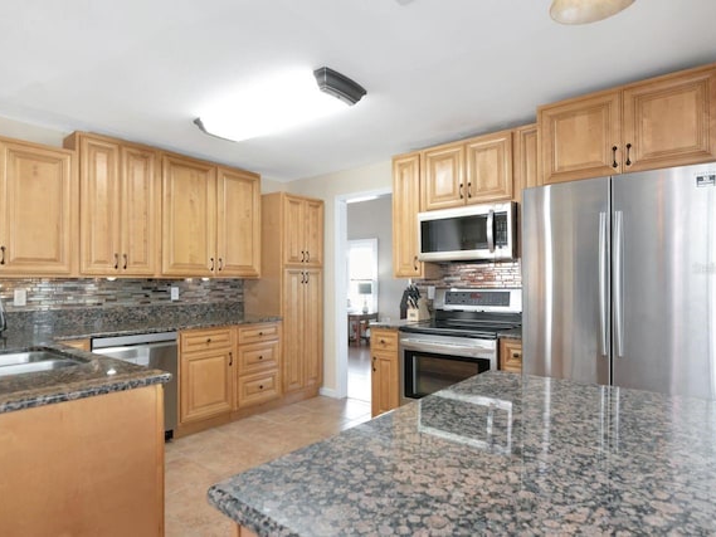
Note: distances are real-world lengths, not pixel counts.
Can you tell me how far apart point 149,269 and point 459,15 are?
2.86 metres

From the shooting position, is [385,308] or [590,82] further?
[385,308]

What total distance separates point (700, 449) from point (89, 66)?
2.93m

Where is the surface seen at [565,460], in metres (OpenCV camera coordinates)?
(0.37, 0.35, 0.79)

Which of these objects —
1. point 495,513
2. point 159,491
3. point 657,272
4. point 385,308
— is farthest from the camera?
point 385,308

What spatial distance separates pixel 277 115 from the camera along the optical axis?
293 centimetres

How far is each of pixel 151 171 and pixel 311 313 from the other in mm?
2039

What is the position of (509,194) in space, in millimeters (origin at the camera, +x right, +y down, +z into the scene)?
(1079, -532, 3112)

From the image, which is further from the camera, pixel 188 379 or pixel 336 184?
pixel 336 184

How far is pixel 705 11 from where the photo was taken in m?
1.92

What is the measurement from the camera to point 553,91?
2.69 m

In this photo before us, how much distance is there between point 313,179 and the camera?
4839mm

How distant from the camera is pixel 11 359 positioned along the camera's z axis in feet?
6.65

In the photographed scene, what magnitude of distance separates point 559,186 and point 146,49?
2.35 m

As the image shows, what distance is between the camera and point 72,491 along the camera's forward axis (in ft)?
4.62

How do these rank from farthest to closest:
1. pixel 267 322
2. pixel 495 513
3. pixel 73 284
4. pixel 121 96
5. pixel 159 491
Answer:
1. pixel 267 322
2. pixel 73 284
3. pixel 121 96
4. pixel 159 491
5. pixel 495 513

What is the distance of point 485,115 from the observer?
3.10m

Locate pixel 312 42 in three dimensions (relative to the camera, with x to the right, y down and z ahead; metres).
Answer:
(-0.22, -1.10, 2.09)

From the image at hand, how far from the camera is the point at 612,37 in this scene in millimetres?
2101

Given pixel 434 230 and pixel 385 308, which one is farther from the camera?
pixel 385 308

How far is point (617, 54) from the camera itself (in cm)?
227

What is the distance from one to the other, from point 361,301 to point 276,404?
15.0ft

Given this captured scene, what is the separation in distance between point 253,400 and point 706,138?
12.2ft
